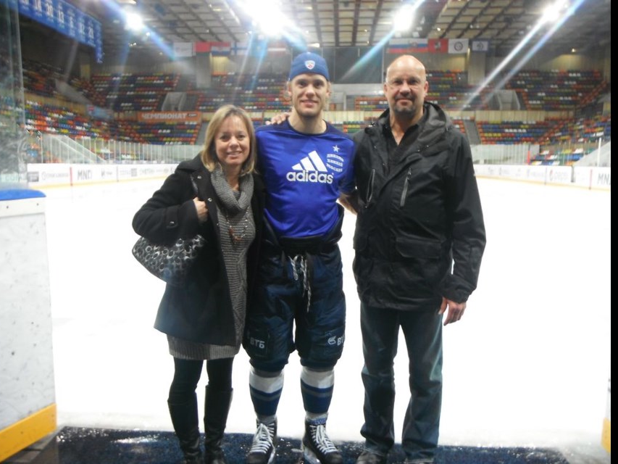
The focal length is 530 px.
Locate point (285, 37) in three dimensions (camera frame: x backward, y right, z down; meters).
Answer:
(-25.02, -1.10, -9.24)

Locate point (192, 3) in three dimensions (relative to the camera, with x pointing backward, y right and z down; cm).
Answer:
(-2083, -463, -904)

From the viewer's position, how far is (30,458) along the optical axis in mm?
1805

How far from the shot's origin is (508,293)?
154 inches

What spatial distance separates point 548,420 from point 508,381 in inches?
13.0

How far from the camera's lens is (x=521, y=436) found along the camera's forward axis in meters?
1.99

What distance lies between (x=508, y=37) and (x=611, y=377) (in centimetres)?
2669

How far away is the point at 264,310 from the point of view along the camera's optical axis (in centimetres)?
174

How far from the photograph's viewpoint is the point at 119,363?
2.61 meters

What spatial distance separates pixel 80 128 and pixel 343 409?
77.2ft

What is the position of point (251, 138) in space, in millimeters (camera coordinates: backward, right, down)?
(-1697, -185, -303)

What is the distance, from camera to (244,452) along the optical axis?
6.18ft

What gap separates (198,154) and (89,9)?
21.8 m

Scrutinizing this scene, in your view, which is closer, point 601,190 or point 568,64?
point 601,190

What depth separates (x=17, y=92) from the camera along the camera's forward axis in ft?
6.08

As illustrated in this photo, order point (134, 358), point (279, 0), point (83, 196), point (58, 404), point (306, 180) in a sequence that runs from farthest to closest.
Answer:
point (279, 0) > point (83, 196) > point (134, 358) > point (58, 404) > point (306, 180)

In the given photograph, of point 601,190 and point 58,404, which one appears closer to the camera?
point 58,404

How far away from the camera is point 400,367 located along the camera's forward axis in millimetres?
2602

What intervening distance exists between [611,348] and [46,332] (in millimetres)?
1858

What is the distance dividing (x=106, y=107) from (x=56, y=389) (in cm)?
2717

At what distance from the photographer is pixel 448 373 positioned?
2.55 metres

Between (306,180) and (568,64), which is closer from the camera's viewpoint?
(306,180)

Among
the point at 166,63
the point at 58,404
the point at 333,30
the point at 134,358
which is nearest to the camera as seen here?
the point at 58,404
